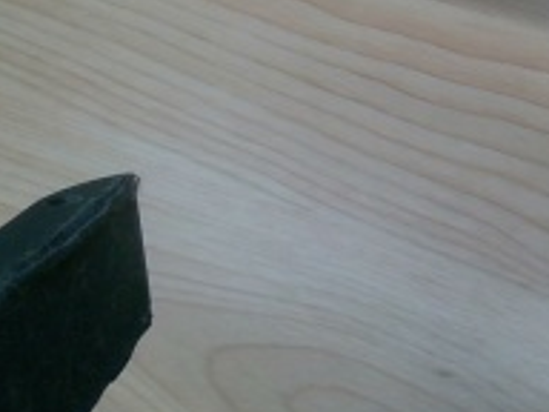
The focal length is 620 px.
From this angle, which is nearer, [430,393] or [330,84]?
[430,393]

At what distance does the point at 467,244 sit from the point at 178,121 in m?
0.092

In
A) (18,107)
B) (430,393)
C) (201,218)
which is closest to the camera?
(430,393)

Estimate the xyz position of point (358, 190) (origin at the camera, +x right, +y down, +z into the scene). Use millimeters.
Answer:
(23, -4, 169)

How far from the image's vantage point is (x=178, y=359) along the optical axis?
0.158 m

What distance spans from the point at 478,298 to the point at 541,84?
0.071 meters

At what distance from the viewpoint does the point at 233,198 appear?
0.574ft

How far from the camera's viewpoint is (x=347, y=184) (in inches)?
6.71

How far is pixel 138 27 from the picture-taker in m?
0.213

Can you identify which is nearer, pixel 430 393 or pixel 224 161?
pixel 430 393

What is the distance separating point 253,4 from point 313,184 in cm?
7.4

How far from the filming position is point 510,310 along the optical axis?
146mm

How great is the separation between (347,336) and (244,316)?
0.085 ft

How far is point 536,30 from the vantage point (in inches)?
7.23

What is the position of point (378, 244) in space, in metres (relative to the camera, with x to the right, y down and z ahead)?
(0.027, 0.010, 0.161)

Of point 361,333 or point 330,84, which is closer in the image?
point 361,333

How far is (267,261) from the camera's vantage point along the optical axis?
0.539 ft

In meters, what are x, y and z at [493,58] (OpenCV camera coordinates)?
(0.067, -0.045, 0.182)

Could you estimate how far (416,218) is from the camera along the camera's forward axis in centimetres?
16.2

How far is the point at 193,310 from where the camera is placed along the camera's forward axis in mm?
162

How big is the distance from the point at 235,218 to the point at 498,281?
0.232 ft

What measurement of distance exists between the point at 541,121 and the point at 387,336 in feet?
0.251

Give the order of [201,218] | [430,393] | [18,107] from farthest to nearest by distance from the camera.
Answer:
1. [18,107]
2. [201,218]
3. [430,393]
